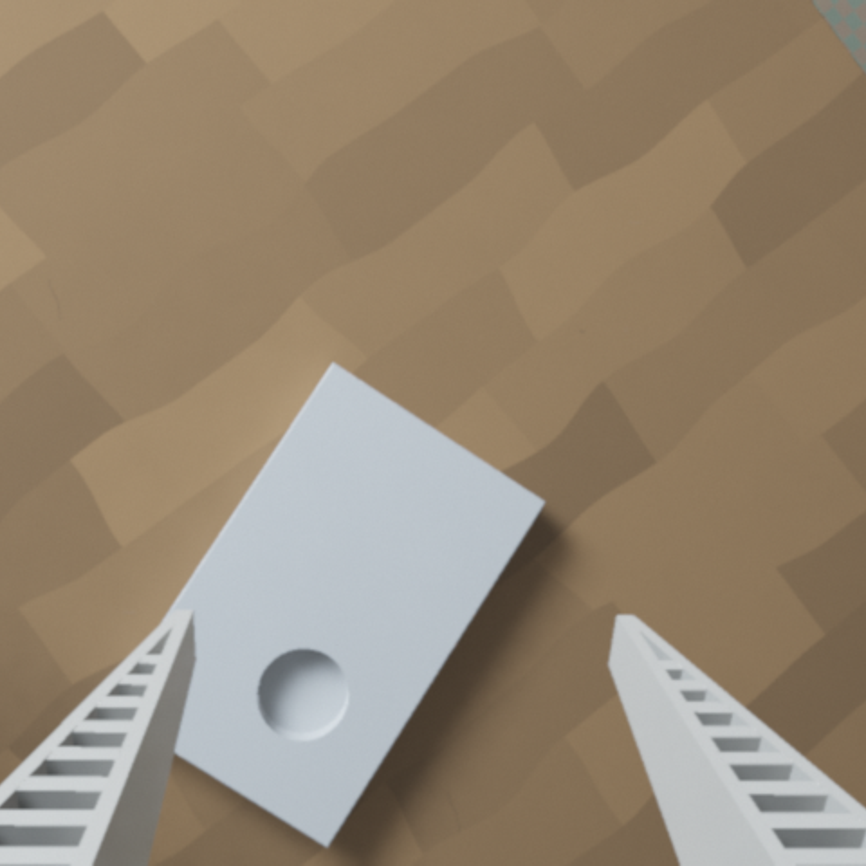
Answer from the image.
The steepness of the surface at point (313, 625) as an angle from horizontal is 0°.
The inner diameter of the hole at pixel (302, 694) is 3 cm.
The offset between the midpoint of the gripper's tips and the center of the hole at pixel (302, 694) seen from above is 4 cm.
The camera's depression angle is 82°.
